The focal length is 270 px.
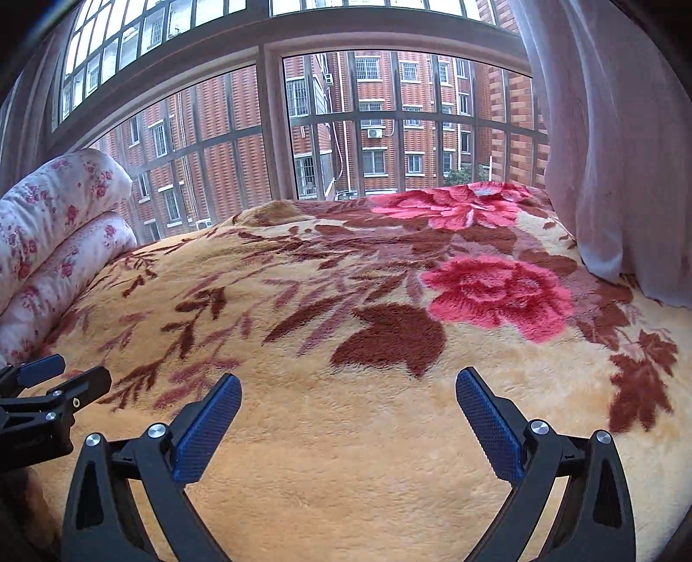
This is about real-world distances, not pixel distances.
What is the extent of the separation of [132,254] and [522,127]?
1.11 metres

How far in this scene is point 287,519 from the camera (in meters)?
0.10

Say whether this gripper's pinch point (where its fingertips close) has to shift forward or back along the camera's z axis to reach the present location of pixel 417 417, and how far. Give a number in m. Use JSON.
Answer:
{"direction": "forward", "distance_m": 0.037}

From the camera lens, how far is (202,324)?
26.3 cm

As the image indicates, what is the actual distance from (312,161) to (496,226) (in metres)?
0.48

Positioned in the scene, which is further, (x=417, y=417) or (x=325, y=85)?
(x=325, y=85)

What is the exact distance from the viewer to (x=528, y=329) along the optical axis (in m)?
0.23

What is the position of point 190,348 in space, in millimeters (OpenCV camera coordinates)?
(-162, 48, 235)

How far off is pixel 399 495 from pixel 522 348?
0.17 m

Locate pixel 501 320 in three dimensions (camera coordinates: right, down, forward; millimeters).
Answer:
(156, 20, 239)

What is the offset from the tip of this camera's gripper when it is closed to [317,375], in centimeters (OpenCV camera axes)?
(-2.7, 2.4, 8.1)

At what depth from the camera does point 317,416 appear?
0.576ft

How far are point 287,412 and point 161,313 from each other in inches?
8.83

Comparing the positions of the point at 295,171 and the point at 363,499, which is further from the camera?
the point at 295,171

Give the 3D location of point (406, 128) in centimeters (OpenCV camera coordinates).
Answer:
(15.2, -45.2, 58.0)

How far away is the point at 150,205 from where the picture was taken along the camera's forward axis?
0.66m

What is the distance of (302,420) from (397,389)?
0.245ft

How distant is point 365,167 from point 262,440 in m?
0.67

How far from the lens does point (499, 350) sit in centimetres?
20.9

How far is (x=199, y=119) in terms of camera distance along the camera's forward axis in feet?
1.74

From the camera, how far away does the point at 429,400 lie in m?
0.18

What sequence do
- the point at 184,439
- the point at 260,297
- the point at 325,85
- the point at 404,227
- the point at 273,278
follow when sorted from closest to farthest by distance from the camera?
1. the point at 184,439
2. the point at 260,297
3. the point at 273,278
4. the point at 404,227
5. the point at 325,85

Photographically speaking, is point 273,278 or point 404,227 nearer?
point 273,278

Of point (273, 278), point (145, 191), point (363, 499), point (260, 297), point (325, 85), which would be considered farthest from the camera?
point (145, 191)

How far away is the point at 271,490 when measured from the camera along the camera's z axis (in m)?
0.11

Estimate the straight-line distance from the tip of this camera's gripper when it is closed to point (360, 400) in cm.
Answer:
6.9

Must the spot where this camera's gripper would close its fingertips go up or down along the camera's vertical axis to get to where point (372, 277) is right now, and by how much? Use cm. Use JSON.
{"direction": "up", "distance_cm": 6.5}
